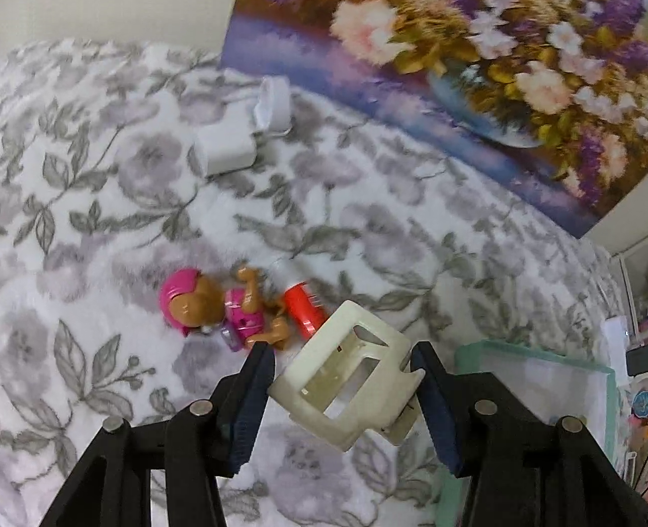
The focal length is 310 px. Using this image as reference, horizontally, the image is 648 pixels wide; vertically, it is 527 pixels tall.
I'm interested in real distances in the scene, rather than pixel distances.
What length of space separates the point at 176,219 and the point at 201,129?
76 millimetres

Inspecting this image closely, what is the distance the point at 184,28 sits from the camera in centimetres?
27.8

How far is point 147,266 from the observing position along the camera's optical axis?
185 mm

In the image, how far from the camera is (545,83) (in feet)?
0.770

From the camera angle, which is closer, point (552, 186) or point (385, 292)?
point (385, 292)

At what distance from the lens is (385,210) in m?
0.269

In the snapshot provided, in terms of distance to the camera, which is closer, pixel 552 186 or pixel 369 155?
pixel 369 155

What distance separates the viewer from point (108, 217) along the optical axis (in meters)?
0.192

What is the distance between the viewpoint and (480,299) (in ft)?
0.856

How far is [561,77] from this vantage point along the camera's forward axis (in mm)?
220

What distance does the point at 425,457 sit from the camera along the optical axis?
18.8cm

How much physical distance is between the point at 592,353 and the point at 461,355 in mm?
275

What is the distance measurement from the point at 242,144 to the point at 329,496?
262 millimetres

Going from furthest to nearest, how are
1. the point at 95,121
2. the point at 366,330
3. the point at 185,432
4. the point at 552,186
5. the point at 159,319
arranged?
the point at 552,186 → the point at 95,121 → the point at 159,319 → the point at 366,330 → the point at 185,432

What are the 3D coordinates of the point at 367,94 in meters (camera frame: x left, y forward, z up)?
(-0.046, 0.307, 0.188)

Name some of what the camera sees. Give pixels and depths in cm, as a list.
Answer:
- white cap (273, 105): 23.8 cm
- bed (90, 236): 18.1 cm
- white box (226, 150): 21.9 cm
- red tube (304, 311): 18.9 cm
- flower painting (467, 49): 23.8 cm

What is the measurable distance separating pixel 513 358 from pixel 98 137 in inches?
17.20

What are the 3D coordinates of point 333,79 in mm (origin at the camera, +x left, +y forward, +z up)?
(-8, 299, 203)
